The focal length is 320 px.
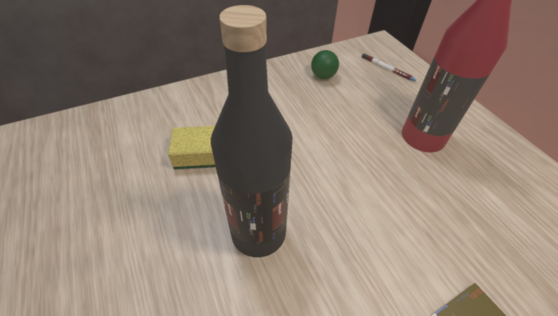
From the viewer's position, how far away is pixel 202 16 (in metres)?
0.806

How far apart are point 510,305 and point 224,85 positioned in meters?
0.569

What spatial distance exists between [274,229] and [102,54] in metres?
0.671

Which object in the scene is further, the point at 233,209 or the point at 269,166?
the point at 233,209

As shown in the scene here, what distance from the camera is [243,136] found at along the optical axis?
0.839 feet

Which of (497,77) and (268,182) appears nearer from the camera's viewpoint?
(268,182)

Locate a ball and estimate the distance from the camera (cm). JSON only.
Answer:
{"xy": [325, 64], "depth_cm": 61.6}

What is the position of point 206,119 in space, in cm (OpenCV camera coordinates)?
(-13.1, -7.0, 57.6)

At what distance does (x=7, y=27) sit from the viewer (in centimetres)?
65.2

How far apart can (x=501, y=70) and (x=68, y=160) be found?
257.9 centimetres

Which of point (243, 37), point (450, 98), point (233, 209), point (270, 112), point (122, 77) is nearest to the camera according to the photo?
point (243, 37)

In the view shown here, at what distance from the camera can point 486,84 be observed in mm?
2080

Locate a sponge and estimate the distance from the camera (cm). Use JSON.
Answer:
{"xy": [191, 147], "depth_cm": 48.1}

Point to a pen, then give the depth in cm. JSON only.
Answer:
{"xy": [388, 67], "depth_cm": 67.6}

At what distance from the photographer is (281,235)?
0.398 m

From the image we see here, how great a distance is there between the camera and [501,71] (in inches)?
85.72

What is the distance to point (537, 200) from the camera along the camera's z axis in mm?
476

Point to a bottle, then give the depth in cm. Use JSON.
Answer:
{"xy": [251, 139], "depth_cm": 25.7}

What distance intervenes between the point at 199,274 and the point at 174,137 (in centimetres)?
21.3

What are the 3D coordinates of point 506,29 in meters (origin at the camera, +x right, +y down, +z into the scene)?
(0.275, -0.155, 0.383)

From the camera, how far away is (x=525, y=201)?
47.5 centimetres
